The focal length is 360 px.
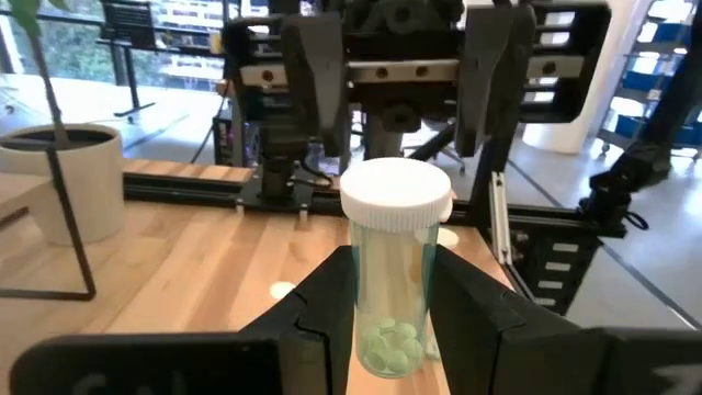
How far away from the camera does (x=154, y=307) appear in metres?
0.394

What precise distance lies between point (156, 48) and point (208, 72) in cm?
52.9

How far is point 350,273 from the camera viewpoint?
3.47 inches

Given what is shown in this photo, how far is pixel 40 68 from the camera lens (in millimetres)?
423

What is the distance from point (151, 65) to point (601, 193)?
4.206 m

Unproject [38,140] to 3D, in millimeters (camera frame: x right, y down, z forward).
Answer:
(-412, -78, 459)

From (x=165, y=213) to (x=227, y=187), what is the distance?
0.115 m

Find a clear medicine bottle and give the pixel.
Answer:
[392, 273]

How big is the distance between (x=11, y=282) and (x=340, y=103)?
494 mm

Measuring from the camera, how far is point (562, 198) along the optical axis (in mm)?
2959

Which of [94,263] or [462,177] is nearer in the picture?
[94,263]

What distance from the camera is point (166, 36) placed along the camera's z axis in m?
3.511

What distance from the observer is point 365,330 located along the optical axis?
10.0 cm

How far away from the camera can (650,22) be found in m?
3.440

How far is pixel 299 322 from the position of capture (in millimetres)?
62

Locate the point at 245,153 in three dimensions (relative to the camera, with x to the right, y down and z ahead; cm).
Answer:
(-63.9, -27.9, 207.6)

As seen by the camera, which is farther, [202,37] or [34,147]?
[202,37]

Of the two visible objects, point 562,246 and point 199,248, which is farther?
point 562,246
